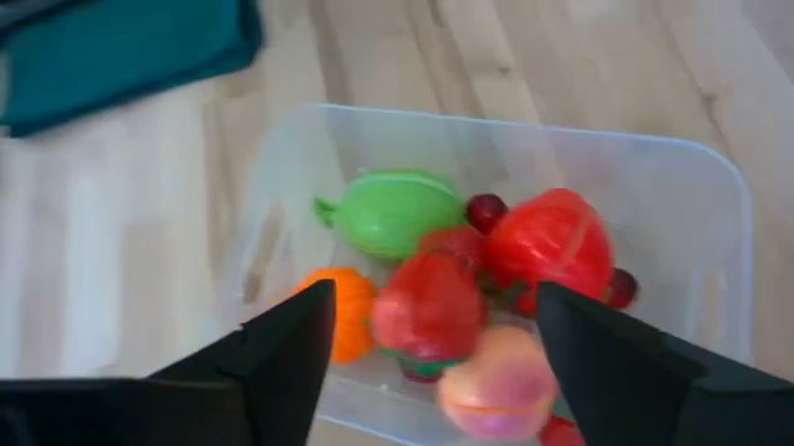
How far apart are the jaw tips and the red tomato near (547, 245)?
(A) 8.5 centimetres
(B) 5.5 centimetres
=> A
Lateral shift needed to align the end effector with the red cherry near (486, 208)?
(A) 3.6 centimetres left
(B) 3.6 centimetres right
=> B
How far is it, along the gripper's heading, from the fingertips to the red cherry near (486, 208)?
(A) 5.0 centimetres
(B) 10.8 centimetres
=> B
